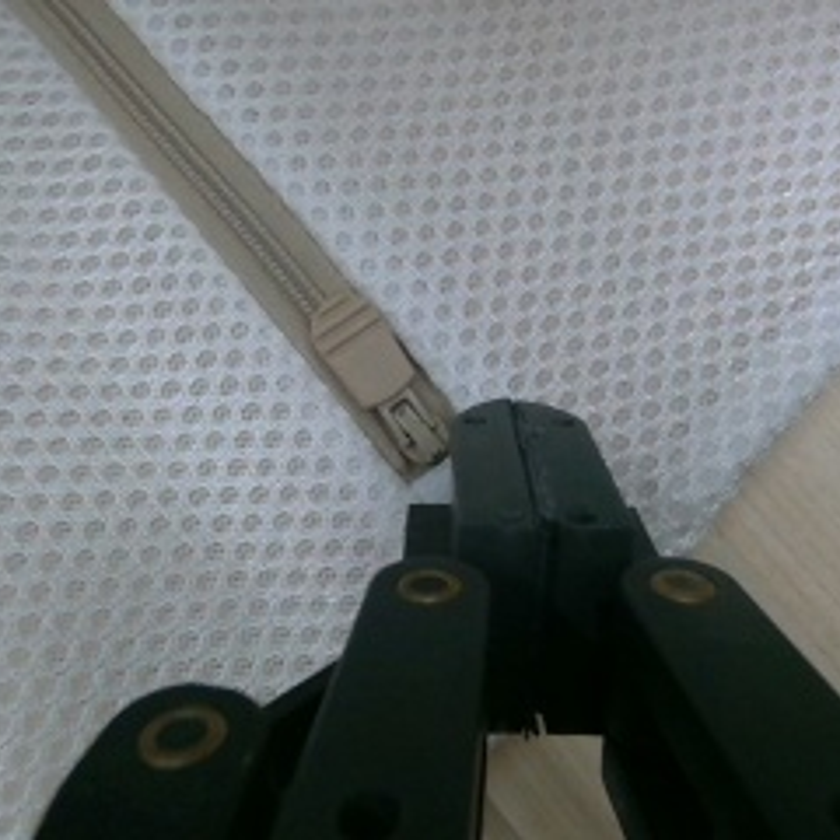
How much distance separates the camera from the zipper slider at pixel (358,344)?
Seen from the camera, the zipper slider at pixel (358,344) lies at a depth of 4.0 inches.
Whats the length of the zipper slider at pixel (358,344)
At its longest, the zipper slider at pixel (358,344) measures roughly 1.0 inches.
